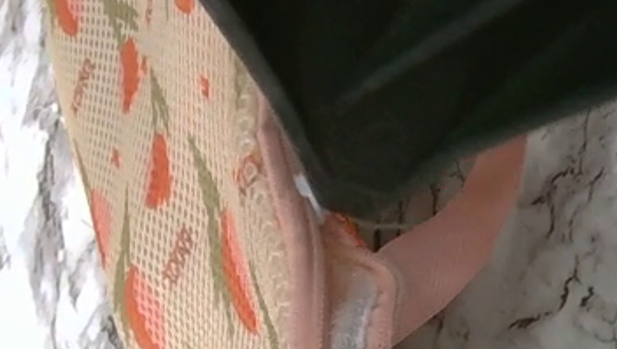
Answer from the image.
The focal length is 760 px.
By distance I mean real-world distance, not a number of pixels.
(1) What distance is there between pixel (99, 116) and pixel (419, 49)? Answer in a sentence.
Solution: They're about 6.8 inches apart.
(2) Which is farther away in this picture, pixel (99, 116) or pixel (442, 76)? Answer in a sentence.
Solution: Pixel (99, 116) is farther.
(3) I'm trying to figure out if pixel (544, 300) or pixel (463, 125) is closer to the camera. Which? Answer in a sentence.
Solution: Pixel (463, 125) is closest.
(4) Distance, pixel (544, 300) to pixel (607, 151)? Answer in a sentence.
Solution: The distance is about 1.9 inches.
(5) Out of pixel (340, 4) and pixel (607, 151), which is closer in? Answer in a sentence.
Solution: Pixel (340, 4) is nearer the lens.
